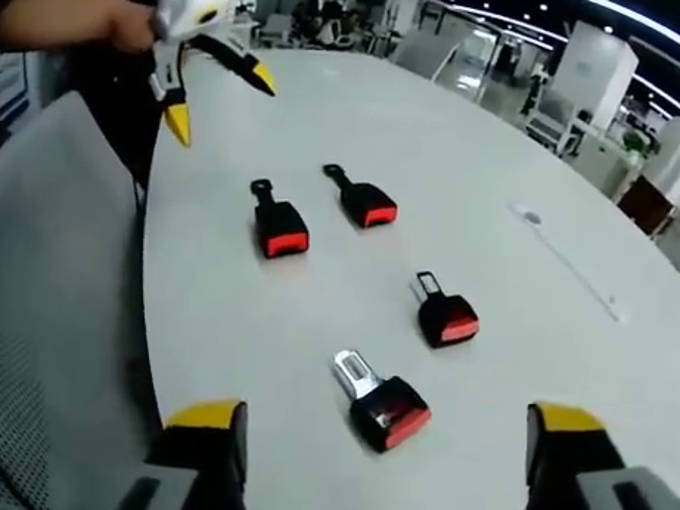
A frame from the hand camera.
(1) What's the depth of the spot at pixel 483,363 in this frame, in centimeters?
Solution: Close to 26.9 centimeters.
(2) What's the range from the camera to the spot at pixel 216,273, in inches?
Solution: 12.0 inches or so.
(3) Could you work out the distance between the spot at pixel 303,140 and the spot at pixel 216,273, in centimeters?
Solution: Roughly 34.3 centimeters.
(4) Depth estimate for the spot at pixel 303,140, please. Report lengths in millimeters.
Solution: 552 millimeters, roughly.
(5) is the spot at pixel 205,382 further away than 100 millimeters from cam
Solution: yes
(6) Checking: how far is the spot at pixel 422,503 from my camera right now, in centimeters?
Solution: The spot at pixel 422,503 sits about 17.2 centimeters away.
